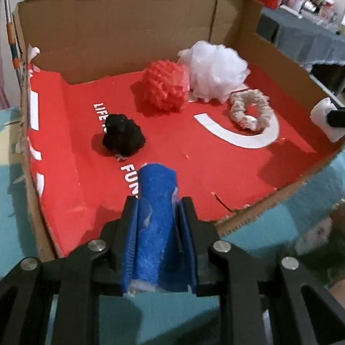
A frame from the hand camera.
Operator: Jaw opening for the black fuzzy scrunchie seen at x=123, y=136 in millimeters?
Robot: ~44 mm.
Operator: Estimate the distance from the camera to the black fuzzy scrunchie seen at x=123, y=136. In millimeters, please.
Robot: ~212 mm.
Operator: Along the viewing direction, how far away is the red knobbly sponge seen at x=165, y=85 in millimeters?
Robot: ~247 mm.
